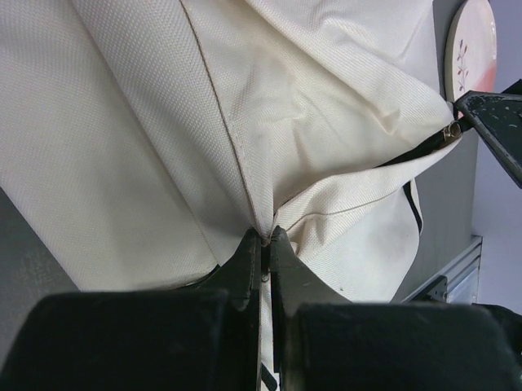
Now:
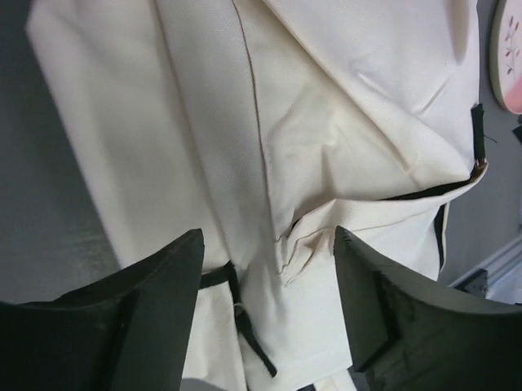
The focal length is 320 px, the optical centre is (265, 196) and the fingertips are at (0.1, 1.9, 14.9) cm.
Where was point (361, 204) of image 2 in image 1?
[351, 177]
